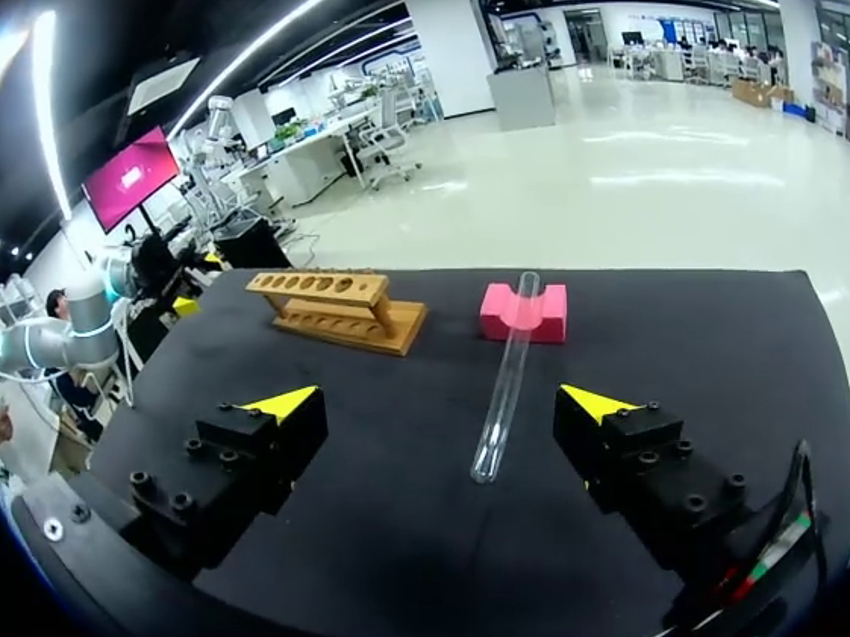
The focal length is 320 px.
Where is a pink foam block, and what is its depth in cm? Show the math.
Location: (540, 313)
Opposite edges: (480, 312), (565, 314)
Span in the image = √((565 - 480)² + (314 - 312)²) = 85 px
True span ≈ 7.8 cm
Depth = focal length · true span / span in the image = 320 · 7.8 / 85 = 29.4 cm
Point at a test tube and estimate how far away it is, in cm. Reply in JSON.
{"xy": [503, 402], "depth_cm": 25.8}
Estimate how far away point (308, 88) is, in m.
5.48
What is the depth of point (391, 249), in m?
2.17
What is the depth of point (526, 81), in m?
3.09
